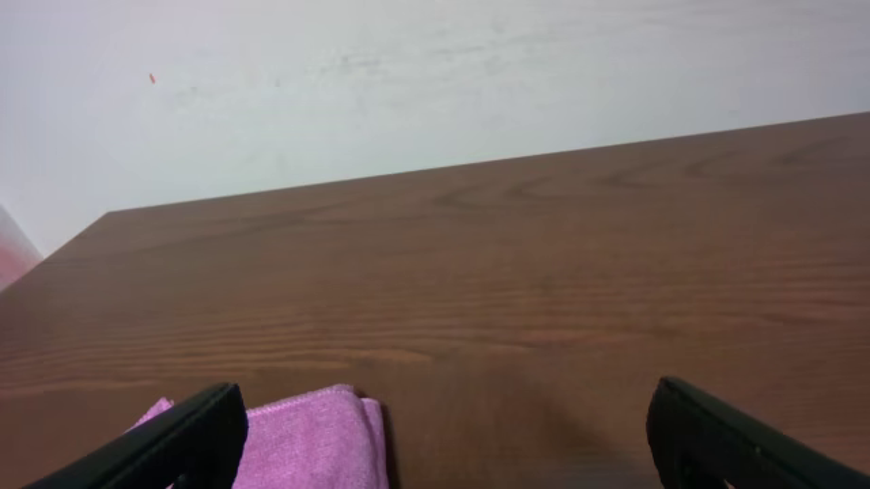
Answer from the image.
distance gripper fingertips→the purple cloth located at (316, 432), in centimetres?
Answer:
18.0 centimeters
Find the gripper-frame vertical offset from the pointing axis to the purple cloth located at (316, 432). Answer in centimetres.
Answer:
down: 13.0 centimeters
